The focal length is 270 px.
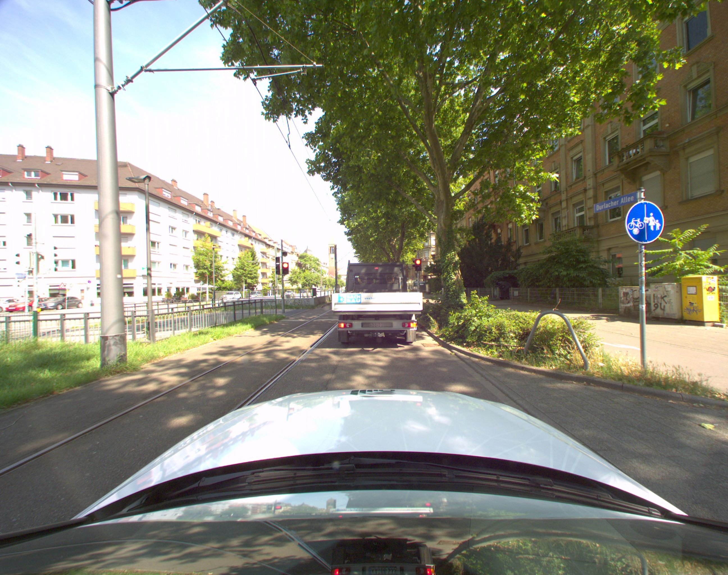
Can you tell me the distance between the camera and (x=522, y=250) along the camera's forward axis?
90.5 feet

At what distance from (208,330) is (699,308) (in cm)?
1416

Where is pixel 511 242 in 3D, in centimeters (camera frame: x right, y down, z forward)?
(1543, -460, 2963)

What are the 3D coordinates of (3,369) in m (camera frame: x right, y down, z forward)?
(-6.63, 1.50, 4.94)

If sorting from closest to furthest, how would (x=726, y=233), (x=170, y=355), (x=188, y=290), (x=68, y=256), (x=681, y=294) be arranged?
1. (x=170, y=355)
2. (x=681, y=294)
3. (x=726, y=233)
4. (x=68, y=256)
5. (x=188, y=290)

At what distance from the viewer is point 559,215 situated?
22.3 meters

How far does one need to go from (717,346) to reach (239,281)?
50529mm

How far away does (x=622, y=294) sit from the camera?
382 inches

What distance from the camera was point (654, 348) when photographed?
222 inches

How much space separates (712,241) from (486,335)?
14816 millimetres

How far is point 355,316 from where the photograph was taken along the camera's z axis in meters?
6.98

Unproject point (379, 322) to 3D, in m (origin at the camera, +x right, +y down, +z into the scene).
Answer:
(0.26, 0.90, 6.77)

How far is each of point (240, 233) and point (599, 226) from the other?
216 ft

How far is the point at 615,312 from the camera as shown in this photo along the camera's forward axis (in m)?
10.4

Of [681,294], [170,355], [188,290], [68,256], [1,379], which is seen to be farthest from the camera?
[188,290]

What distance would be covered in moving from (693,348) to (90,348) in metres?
13.1

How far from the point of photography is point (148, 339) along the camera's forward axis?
742 cm

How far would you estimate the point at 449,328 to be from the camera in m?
7.48

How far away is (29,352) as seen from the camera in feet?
20.8

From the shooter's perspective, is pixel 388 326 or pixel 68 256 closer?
pixel 388 326

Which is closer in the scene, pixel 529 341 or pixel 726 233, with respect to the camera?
pixel 529 341

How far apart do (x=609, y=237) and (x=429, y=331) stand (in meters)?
16.5

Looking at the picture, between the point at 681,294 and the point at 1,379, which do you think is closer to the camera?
the point at 1,379
